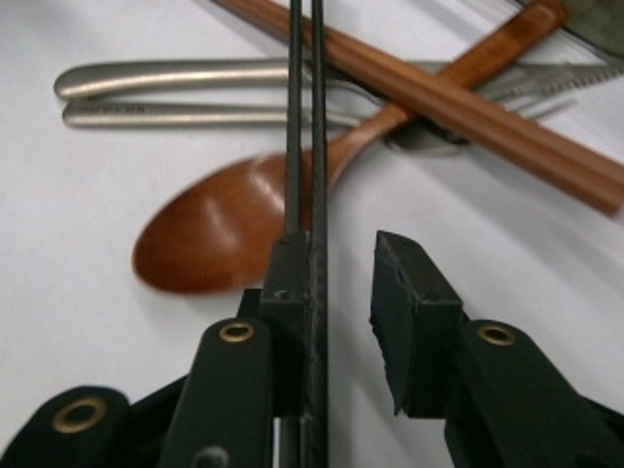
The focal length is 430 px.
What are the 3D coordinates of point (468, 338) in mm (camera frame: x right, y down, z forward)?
(25, 17, 68)

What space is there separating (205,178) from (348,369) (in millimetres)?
77

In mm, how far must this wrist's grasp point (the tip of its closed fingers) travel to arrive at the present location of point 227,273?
37

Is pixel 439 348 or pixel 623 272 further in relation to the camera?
pixel 623 272

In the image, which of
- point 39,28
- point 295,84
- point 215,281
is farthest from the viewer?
point 39,28

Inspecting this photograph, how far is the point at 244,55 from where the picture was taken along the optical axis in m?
0.18

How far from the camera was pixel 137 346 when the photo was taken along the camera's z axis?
0.13 meters

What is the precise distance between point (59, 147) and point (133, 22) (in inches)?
2.96

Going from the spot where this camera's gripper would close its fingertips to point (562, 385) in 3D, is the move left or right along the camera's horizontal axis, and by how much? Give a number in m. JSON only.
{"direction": "right", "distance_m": 0.028}

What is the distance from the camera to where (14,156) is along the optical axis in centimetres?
17.2

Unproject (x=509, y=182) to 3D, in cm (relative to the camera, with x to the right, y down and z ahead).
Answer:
(6.8, -1.8, 14.7)

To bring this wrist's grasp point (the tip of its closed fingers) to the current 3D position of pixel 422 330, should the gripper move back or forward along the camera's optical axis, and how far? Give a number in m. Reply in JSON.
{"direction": "back", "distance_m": 0.042}

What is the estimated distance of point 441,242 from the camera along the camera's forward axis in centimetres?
14.0

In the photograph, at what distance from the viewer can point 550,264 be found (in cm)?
13.3

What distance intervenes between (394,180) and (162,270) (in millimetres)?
84

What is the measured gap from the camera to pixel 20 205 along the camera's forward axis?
16.1 centimetres

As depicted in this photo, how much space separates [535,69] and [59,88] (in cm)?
19.5

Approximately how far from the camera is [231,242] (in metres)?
0.14

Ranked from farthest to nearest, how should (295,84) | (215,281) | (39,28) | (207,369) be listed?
(39,28) > (295,84) > (215,281) > (207,369)

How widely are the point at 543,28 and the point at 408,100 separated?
65 mm

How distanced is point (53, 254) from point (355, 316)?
0.361ft

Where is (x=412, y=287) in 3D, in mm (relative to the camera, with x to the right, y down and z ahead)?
(17, 9, 74)

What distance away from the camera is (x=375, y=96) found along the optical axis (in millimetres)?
163

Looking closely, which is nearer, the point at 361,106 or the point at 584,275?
the point at 584,275

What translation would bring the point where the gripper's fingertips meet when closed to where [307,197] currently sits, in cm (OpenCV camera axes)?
(-0.7, -1.8, 2.6)

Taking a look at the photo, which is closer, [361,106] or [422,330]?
[422,330]

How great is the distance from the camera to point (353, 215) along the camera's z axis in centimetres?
14.7
